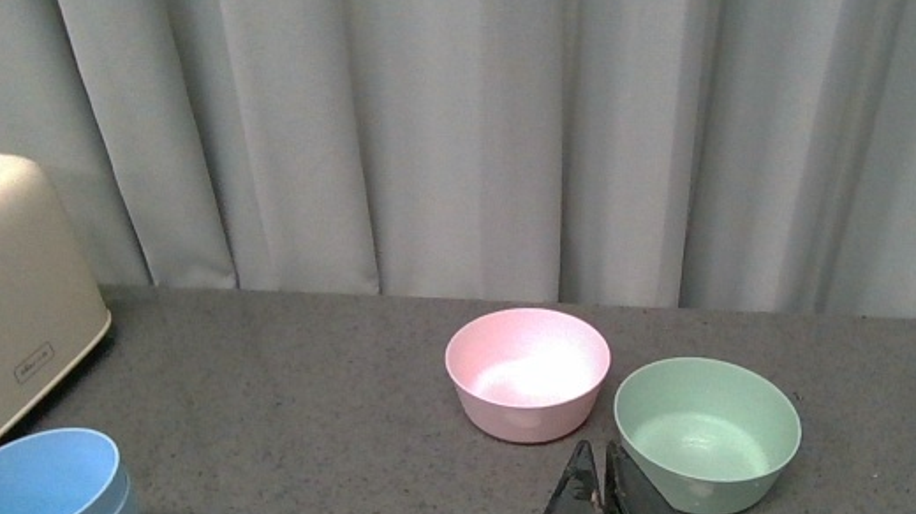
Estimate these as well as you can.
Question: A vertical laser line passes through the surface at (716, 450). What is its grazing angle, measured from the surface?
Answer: 84 deg

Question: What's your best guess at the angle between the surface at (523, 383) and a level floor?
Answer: 10 deg

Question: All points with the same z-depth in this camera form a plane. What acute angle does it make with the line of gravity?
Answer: 28 deg

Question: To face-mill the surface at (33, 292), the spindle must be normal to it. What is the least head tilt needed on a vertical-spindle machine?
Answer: 89 deg

